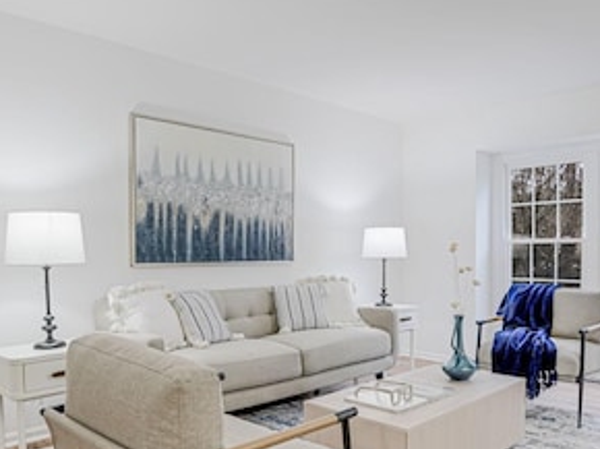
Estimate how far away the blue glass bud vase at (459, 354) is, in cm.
332.2
